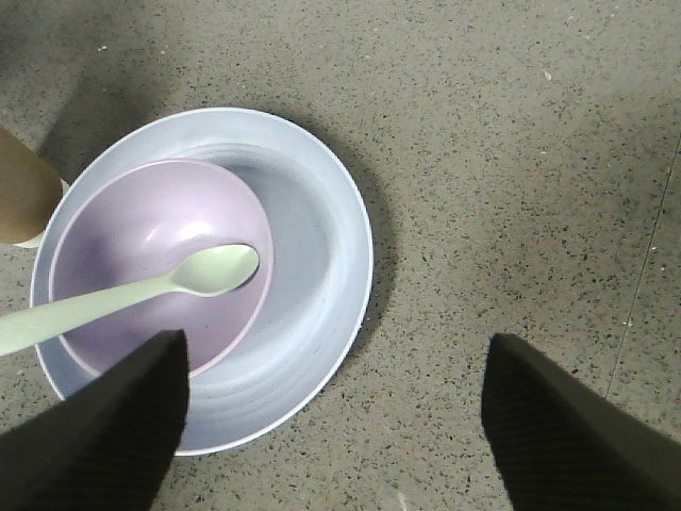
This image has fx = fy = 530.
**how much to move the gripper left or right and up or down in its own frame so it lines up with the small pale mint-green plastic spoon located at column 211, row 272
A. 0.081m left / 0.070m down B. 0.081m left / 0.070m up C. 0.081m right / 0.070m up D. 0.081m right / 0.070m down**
A

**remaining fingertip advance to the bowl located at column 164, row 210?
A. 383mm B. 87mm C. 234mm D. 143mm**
C

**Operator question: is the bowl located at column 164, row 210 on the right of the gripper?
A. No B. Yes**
A

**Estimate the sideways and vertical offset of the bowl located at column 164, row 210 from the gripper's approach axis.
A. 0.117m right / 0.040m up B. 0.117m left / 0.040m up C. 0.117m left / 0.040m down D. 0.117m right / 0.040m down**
C

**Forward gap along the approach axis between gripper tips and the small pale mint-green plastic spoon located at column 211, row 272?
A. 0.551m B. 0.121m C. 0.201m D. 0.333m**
C

